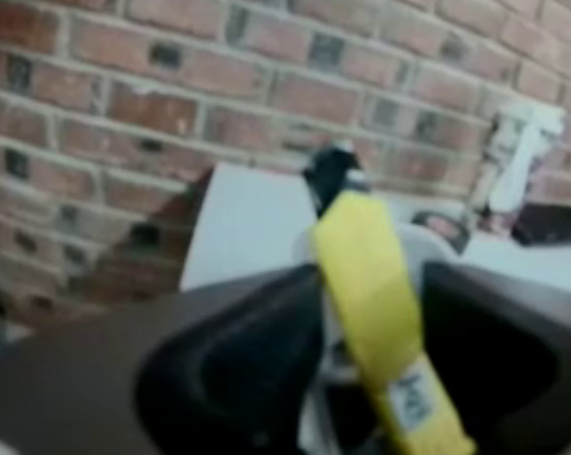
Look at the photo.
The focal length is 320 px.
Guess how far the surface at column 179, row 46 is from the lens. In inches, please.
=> It's about 12.6 inches away.
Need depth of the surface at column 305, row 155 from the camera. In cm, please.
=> That's 40.6 centimetres.
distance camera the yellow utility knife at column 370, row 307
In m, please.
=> Maybe 0.109 metres.
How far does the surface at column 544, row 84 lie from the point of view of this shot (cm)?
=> I'd say 38.2 centimetres.
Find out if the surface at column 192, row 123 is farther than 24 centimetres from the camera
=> Yes.
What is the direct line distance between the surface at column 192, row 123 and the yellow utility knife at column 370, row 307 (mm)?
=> 329 millimetres
